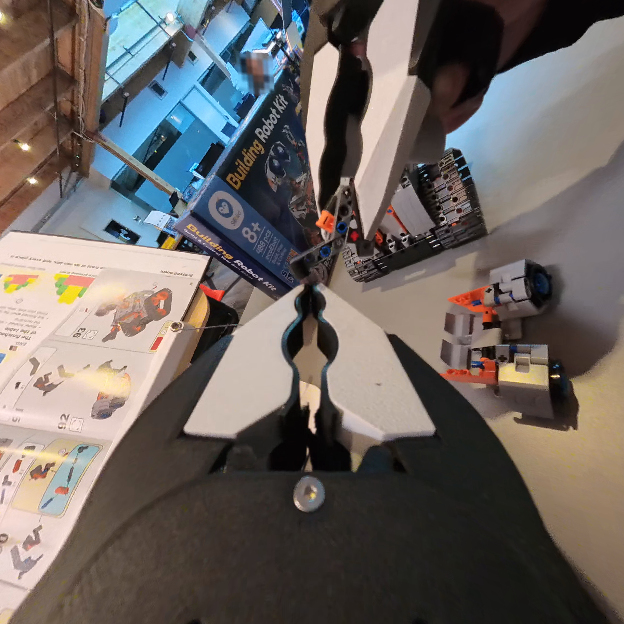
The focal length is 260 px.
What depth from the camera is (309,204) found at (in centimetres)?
42.1

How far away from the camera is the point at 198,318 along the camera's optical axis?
301 mm

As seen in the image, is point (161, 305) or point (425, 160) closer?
point (425, 160)

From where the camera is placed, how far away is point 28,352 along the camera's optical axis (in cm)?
26.4

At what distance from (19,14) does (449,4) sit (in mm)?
5952

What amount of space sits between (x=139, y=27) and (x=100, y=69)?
1728mm

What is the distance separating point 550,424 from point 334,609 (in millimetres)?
209

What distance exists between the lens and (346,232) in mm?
132

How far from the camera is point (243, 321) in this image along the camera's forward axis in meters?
0.606

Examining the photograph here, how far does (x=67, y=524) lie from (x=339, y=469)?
0.710 ft

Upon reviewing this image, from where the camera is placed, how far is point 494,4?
0.124 metres

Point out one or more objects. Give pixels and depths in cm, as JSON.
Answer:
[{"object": "black rod", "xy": [300, 266], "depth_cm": 13.3}, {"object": "tracked vehicle model", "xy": [422, 216], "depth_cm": 25.9}, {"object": "assembly", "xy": [337, 219], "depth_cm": 13.2}, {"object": "blue kit box", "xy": [250, 202], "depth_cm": 34.2}]

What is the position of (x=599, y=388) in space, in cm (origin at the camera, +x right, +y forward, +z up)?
(18.2, 16.6, -4.9)

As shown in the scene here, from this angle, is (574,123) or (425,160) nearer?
(425,160)

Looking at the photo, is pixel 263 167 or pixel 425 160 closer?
pixel 425 160

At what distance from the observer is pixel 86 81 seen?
4327mm

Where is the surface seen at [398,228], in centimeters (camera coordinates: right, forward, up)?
(9.8, 29.6, 9.4)

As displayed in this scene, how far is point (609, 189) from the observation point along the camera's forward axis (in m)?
0.216
